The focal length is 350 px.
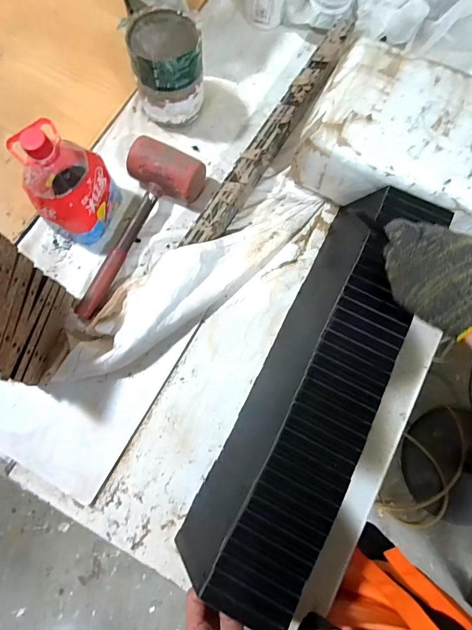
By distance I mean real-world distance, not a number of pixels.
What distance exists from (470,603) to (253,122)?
1.550 meters

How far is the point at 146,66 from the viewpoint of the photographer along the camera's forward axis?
1.538ft

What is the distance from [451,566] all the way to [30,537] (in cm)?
138.6

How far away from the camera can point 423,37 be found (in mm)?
579

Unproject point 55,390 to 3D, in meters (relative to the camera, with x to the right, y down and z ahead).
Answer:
(-0.243, 0.102, 0.478)

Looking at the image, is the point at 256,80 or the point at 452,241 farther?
the point at 256,80

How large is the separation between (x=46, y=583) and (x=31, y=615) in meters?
0.099

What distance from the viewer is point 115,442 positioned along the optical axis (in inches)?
18.33

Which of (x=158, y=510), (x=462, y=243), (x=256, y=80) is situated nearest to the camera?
(x=462, y=243)

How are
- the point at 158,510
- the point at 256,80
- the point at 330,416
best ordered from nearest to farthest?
the point at 330,416 → the point at 158,510 → the point at 256,80

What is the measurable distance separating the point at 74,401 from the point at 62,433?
0.141 feet

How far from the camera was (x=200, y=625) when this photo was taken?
370 mm

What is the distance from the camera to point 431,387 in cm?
133.9

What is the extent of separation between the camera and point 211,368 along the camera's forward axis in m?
0.495

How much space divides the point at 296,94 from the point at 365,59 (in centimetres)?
10.6

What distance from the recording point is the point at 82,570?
1131 millimetres

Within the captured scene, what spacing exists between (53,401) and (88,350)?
0.086 meters

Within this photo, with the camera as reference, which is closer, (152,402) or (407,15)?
(152,402)

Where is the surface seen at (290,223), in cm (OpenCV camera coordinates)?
(8.3, -14.0, 53.7)

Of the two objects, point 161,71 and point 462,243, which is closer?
point 462,243

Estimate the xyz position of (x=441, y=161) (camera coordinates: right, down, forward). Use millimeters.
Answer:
(258, -193, 441)

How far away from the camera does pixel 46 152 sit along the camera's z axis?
41.1 centimetres

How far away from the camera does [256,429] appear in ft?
1.579
